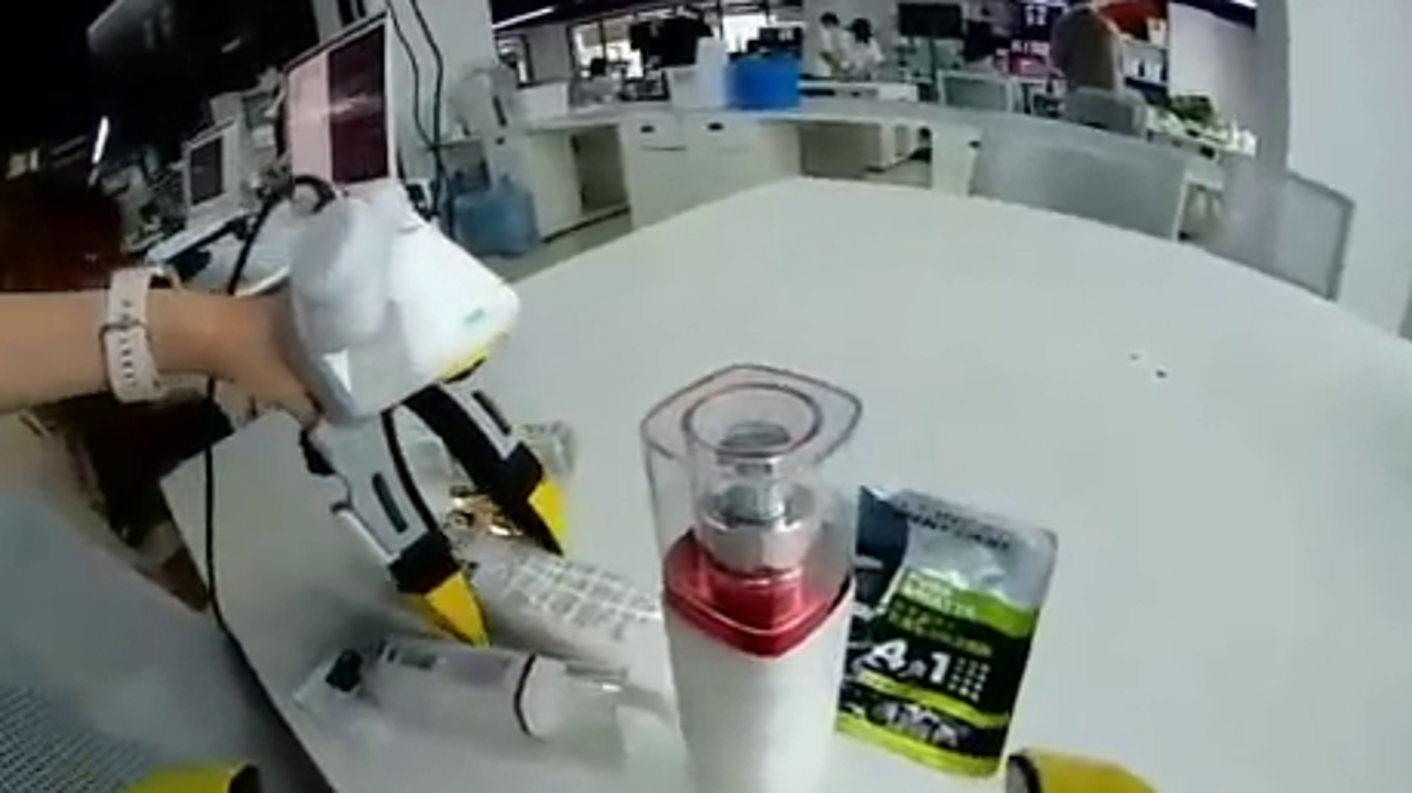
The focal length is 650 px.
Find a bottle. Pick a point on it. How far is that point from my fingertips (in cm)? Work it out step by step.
Where the fingertips would meet: pixel (688, 748), depth ≈ 12.8 cm
Bottle: pixel (752, 514), depth ≈ 12.8 cm
Forward = object depth - fingertip depth = 12.8 - 12.8 = 0.0 cm
Right of the fingertips ≈ 1.2 cm
Down from the fingertips ≈ -4.9 cm
Straight-line distance = √(forward² + right² + down²) = √(0.0² + 1.2² + (-4.9)²) = 5.0 cm
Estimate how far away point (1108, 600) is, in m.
0.255
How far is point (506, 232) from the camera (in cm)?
343.6
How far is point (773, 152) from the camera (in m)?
2.519
